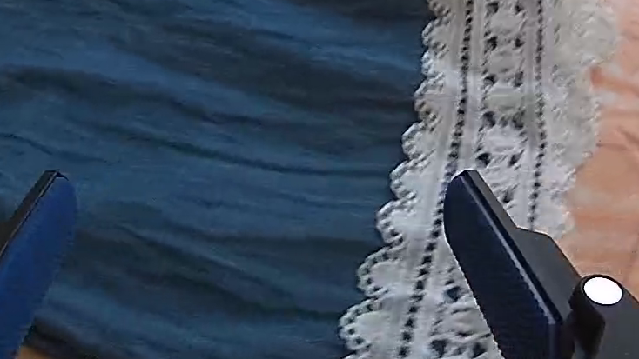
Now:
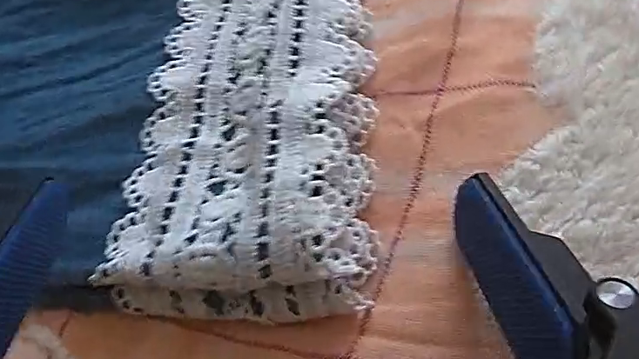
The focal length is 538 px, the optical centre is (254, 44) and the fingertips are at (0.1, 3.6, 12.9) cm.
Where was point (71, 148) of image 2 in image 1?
[265, 255]
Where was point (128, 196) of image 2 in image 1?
[346, 336]
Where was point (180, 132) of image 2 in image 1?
[404, 280]
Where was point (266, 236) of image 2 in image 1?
out of view
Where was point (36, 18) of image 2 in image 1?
[210, 56]
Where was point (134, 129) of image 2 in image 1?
[347, 261]
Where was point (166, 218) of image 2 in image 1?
out of view
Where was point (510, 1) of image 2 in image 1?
out of view
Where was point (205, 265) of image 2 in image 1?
out of view
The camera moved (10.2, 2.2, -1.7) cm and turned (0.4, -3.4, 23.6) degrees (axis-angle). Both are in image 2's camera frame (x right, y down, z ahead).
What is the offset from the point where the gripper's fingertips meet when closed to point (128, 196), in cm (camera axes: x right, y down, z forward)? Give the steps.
Same point in image 1: (346, 336)
Lens distortion: too large to triangulate
Depth by eye ~ 14.7 cm
Right of the camera ~ -3.6 cm
Down from the camera ~ 4.4 cm
Offset = (right, down, depth) - fingertips = (-3.6, 4.4, 14.7) - (0.1, 3.6, 12.9) = (-3.7, 0.8, 1.8) cm
Between the fingers? no
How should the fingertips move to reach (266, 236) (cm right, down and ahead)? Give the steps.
Same point in image 1: out of view, so can't triangulate
Depth by eye ~ 11.6 cm
Right of the camera ~ 0.3 cm
Down from the camera ~ 4.3 cm
Offset = (right, down, depth) - fingertips = (0.3, 4.3, 11.6) - (0.1, 3.6, 12.9) = (0.2, 0.7, -1.3) cm
Between the fingers? yes
